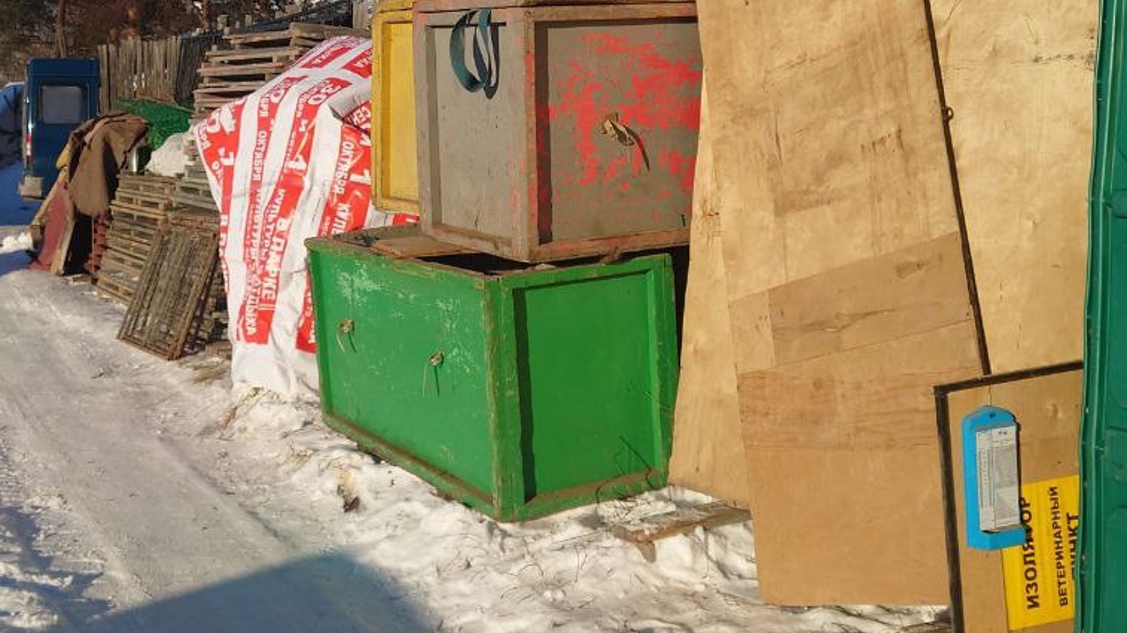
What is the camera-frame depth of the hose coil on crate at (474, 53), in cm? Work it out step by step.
Opposite edges: (475, 9), (475, 93)
Physical size across the line of sight ≈ 34.6 cm
Size in the image = 93 - 9 = 84 px
Focal length ≈ 1170 px
Depth = focal length · physical size / size in the image = 1170 · 34.6 / 84 = 481.9 cm
